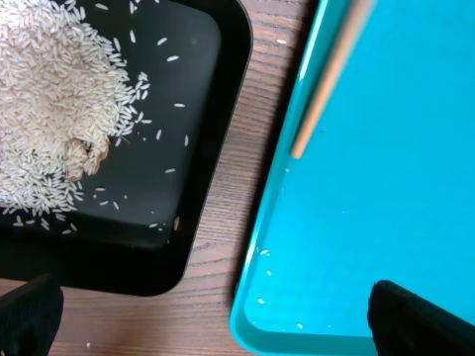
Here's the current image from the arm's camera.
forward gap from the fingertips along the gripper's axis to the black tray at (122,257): 11.3 centimeters
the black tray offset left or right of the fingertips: left 6.8 centimeters
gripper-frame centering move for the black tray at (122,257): left 6.8 centimeters, then down 8.2 centimeters
